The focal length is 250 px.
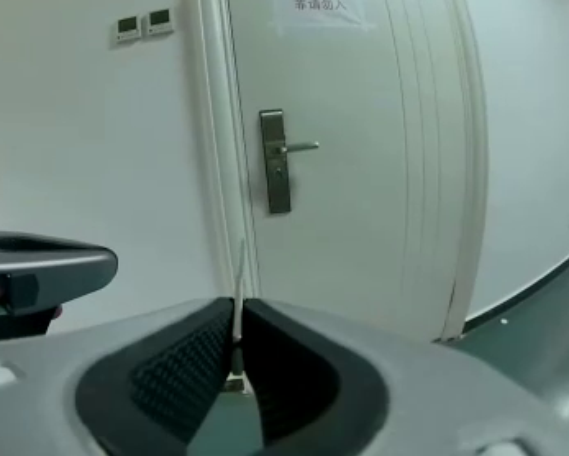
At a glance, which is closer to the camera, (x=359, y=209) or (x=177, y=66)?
(x=177, y=66)

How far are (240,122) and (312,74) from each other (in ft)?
0.893

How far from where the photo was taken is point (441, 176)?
0.866 metres

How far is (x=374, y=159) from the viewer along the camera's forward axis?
0.797 metres

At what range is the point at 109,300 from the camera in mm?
793

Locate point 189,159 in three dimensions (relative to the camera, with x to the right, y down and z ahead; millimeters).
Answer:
(-284, -199, 685)

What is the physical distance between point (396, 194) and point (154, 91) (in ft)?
2.842

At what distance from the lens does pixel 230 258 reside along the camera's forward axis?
0.811m

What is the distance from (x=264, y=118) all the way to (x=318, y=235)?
0.418 metres

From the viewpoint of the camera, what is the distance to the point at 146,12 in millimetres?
496

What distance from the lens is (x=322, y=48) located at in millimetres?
648

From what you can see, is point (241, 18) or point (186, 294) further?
point (186, 294)

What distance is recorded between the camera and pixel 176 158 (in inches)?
26.58

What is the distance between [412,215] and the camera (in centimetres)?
89.2

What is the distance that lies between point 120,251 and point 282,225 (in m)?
0.558

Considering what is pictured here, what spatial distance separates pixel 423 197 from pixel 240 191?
66.4 centimetres

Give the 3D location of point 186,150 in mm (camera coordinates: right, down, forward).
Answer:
(-292, -227, 673)

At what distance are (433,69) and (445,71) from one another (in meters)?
0.057

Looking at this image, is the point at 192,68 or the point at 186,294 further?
the point at 186,294

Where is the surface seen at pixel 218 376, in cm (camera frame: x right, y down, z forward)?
(-2.6, 6.5, 10.1)

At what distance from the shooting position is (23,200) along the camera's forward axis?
1.986ft
